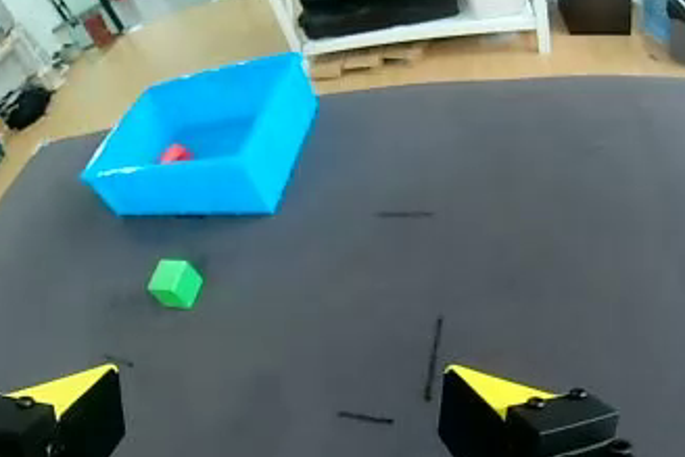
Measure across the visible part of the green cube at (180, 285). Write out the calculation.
True size ≈ 4.7 cm
Edge pixels: (151, 271), (200, 296)
Apparent size = √((200 − 151)² + (296 − 271)²) = 55 px
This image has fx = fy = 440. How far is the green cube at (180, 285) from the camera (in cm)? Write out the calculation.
Depth = focal length × true size ÷ apparent size = 440 × 4.7 ÷ 55 = 37.6 cm
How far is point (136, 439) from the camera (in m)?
0.298
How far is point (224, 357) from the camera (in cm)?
32.2
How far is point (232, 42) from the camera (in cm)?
258.3
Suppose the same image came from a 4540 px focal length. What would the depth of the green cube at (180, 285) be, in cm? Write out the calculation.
Depth = focal length × true size ÷ apparent size = 4540 × 4.7 ÷ 55 = 388.0 cm
